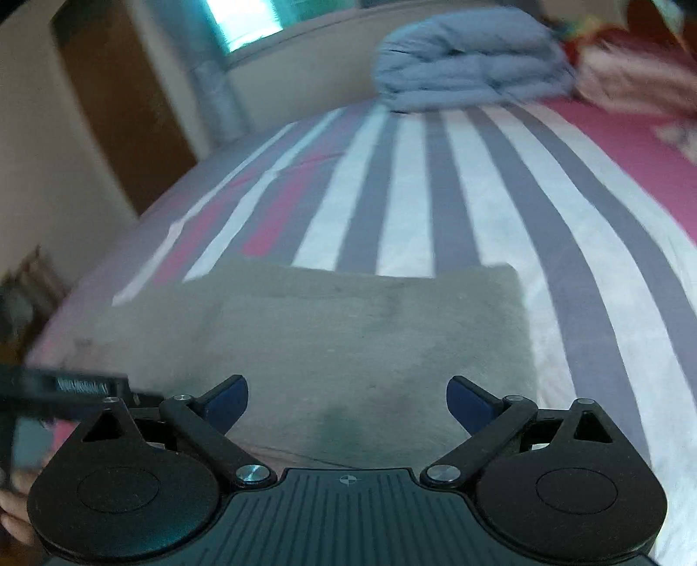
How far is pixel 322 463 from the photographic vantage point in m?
0.172

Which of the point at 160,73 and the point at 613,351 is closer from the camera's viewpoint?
the point at 613,351

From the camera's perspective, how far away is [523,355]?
0.594ft

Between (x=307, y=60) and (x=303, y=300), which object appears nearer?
(x=303, y=300)

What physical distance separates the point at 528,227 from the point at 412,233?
11.3 cm

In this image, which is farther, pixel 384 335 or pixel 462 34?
pixel 462 34

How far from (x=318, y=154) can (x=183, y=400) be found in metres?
0.586

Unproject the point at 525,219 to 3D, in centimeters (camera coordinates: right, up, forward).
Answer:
(16.8, 8.0, 27.0)

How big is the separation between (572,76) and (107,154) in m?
2.576

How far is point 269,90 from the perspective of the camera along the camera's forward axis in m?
1.386

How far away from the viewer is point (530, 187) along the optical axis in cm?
30.3

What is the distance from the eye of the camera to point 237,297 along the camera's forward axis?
0.302 m

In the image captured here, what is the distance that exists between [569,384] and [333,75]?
163.7 cm

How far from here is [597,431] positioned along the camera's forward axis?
6.5 cm

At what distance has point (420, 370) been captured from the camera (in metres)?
0.198

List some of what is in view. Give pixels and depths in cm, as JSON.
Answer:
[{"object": "brown door", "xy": [118, 100], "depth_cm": 137.4}, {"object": "pants", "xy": [370, 340], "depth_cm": 22.7}, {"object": "folded blue duvet", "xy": [471, 79], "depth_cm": 59.2}, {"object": "bed sheet", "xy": [410, 187], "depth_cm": 37.1}]

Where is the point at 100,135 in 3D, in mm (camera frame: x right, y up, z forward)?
(-1735, 1177, 1549)

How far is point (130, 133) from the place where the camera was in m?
1.541
